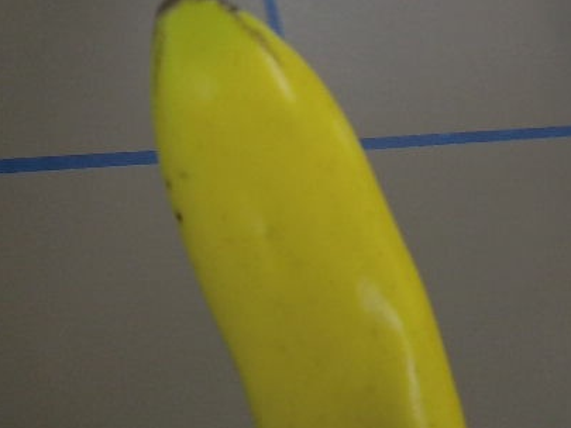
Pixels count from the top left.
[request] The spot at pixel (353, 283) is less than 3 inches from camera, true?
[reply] No
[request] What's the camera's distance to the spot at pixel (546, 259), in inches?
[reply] 20.9 inches.
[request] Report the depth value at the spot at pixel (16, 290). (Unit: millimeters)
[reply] The depth is 426 millimeters.
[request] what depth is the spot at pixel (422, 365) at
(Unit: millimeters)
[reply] Roughly 129 millimeters from the viewpoint.
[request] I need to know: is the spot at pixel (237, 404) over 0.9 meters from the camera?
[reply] No
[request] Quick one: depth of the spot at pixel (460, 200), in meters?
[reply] Roughly 0.526 meters from the viewpoint.
